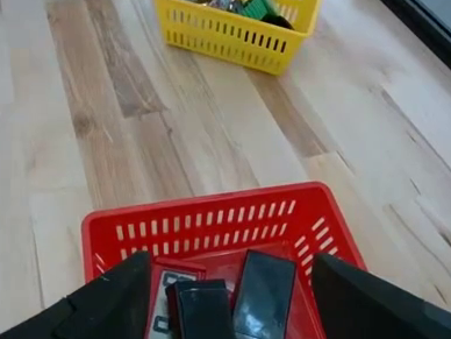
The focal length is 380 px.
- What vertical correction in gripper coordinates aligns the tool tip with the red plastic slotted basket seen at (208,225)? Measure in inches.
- 1.7 in down
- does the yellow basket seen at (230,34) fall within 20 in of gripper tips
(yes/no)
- Yes
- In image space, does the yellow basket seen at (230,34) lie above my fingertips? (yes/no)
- Yes
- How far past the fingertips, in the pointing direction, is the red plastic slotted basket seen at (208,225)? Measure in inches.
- 5.1 in
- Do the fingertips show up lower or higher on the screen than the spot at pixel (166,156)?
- Lower
